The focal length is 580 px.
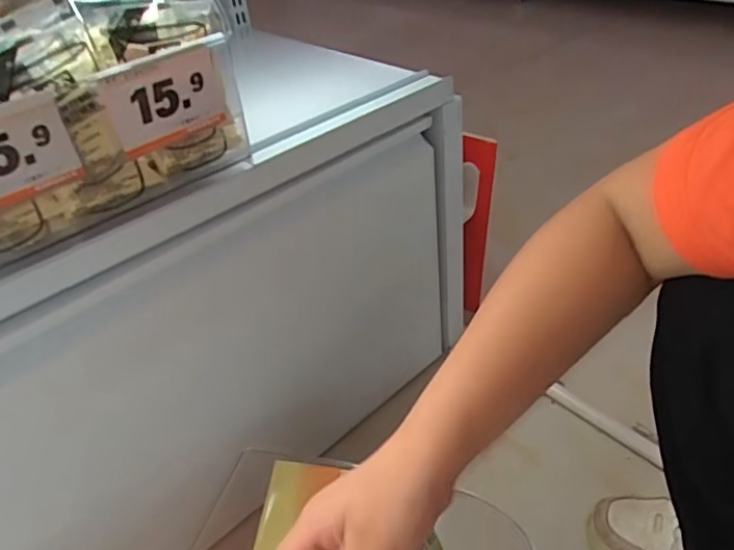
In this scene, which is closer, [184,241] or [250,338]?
[184,241]

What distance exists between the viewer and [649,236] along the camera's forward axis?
1.080ft

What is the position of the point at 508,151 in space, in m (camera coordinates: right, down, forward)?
(0.301, -0.262, 1.221)

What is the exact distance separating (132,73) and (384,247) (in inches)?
14.19

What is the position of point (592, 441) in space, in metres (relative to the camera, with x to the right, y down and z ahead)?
(0.267, 0.197, 0.676)

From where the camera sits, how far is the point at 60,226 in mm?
410

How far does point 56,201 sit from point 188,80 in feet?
0.405

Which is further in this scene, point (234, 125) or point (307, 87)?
point (307, 87)

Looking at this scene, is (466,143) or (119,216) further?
(466,143)

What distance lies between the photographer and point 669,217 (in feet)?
0.956

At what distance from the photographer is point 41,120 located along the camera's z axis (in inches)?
14.46

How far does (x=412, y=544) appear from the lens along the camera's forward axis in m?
0.286

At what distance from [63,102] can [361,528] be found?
0.318 meters

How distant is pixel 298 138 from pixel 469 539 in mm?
456

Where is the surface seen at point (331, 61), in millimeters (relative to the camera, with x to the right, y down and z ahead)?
(-44, -268, 732)

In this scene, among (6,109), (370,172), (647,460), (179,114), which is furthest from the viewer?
(647,460)

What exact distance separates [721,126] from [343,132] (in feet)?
1.069

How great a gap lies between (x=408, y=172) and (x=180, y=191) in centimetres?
25.8

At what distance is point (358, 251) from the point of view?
26.35 inches

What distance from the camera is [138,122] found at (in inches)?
16.03

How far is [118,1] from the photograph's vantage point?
44.7 cm

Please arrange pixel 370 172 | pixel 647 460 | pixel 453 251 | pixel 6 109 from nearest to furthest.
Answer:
pixel 6 109, pixel 370 172, pixel 647 460, pixel 453 251

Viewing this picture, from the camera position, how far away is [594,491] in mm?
643
